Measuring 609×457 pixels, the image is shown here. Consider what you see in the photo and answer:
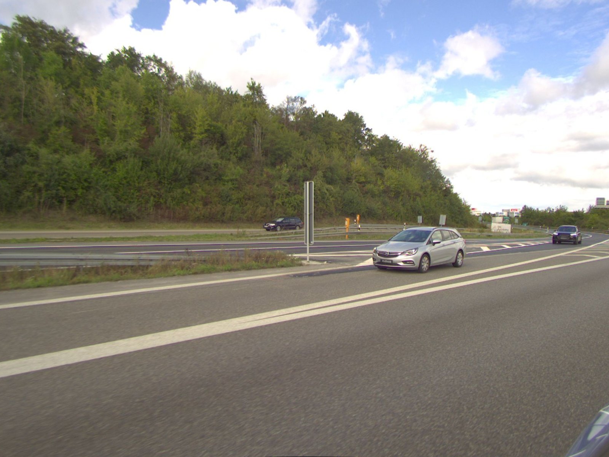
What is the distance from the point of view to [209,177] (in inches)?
1751

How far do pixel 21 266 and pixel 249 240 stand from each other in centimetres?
1736

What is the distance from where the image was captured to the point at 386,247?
42.0 ft

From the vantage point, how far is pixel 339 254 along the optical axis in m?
18.9

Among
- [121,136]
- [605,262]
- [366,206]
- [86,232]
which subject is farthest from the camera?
[366,206]

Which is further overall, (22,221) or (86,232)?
(22,221)

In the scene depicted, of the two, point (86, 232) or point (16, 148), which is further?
point (16, 148)

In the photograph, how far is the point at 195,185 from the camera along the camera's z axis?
41.5 metres

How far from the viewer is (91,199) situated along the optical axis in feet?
110

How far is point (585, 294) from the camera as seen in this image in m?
8.17

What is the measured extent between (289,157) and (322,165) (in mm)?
9458

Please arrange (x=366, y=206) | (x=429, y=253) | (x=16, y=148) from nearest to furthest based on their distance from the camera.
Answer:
(x=429, y=253), (x=16, y=148), (x=366, y=206)

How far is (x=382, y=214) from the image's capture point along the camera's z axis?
220 ft

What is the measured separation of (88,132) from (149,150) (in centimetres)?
725

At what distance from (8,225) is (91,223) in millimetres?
5710

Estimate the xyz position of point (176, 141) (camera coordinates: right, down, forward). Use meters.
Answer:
(-14.07, -9.18, 41.47)

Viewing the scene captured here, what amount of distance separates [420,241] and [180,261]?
8003 mm

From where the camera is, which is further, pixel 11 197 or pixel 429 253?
pixel 11 197

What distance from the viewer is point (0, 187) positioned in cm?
2918

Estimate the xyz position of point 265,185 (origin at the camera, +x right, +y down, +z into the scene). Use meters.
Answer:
(-5.23, -5.55, 50.62)

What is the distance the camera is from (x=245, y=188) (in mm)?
47222

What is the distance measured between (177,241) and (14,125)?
26.5 metres

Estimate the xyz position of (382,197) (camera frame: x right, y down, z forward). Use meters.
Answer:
(14.77, -5.55, 71.18)
